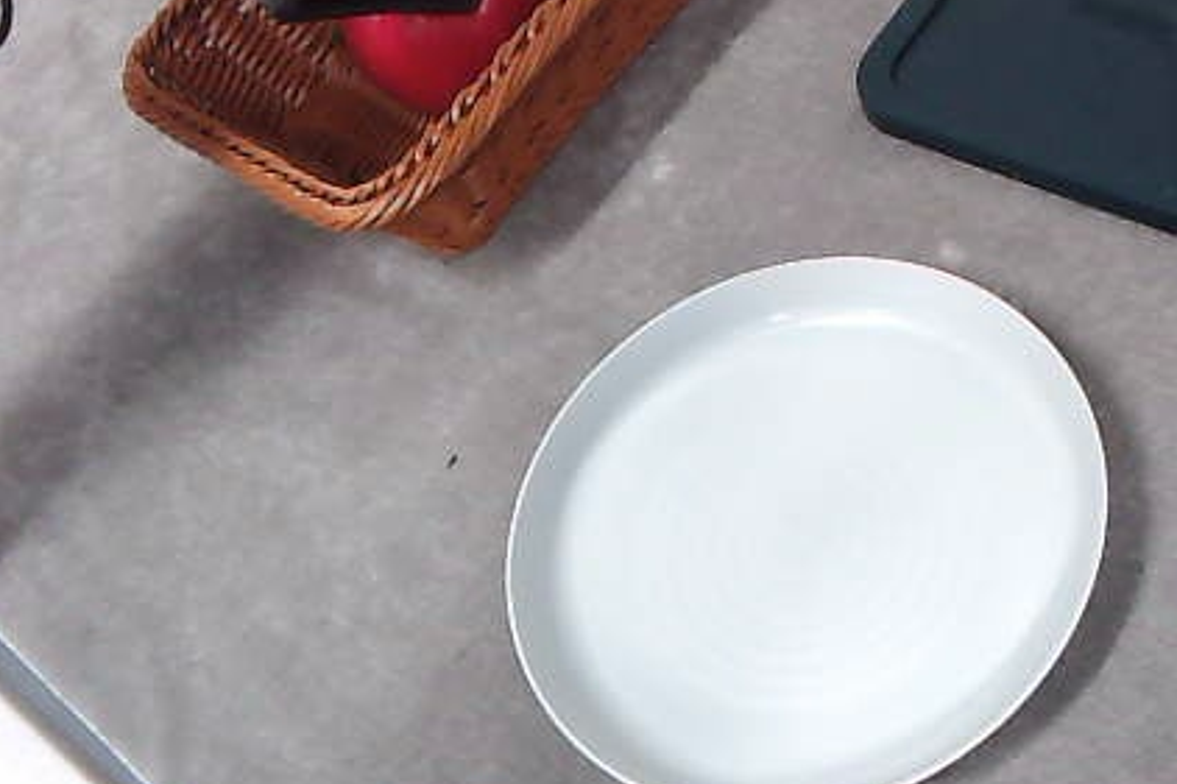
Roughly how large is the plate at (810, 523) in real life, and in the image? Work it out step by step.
True span ≈ 18.5 cm
Edge pixels: (589, 755), (1024, 319)
Apparent span = √((1024 - 589)² + (755 - 319)²) = 616 px
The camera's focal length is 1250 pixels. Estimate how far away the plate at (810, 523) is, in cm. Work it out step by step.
Distance from the camera = focal length · true span / apparent span = 1250 · 18.5 / 616 = 37.5 cm
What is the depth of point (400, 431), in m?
0.472
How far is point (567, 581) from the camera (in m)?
0.409
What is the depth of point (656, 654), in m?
0.389
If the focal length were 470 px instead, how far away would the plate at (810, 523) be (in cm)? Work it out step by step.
Distance from the camera = focal length · true span / apparent span = 470 · 18.5 / 616 = 14.1 cm
